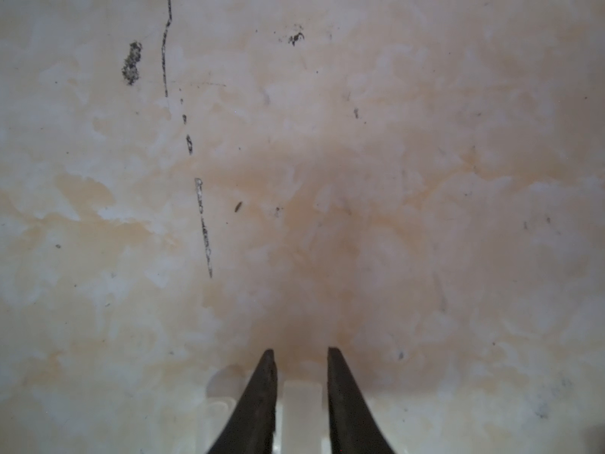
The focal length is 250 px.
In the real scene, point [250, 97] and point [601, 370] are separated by 193 mm, point to point.
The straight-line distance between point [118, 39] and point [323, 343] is 166 mm.
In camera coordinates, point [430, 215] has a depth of 116 mm.
